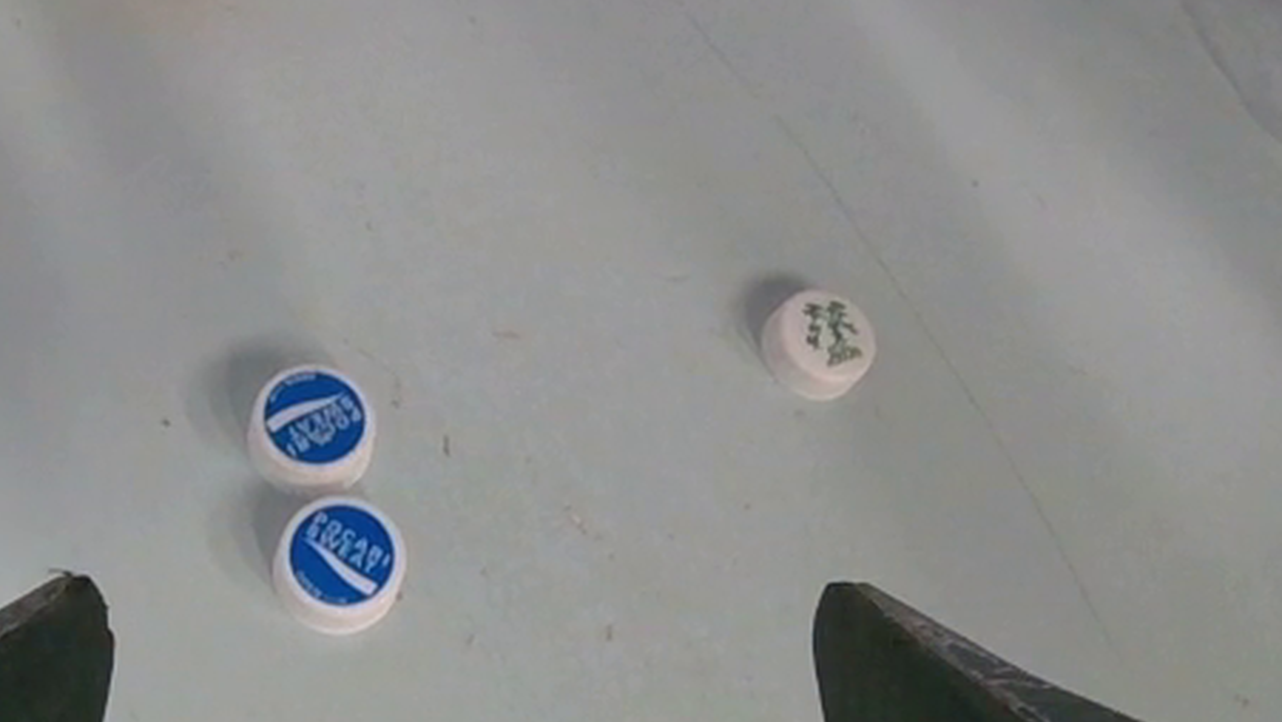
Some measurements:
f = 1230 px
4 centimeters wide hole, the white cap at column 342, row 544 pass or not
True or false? true
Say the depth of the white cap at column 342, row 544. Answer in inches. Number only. 11.1
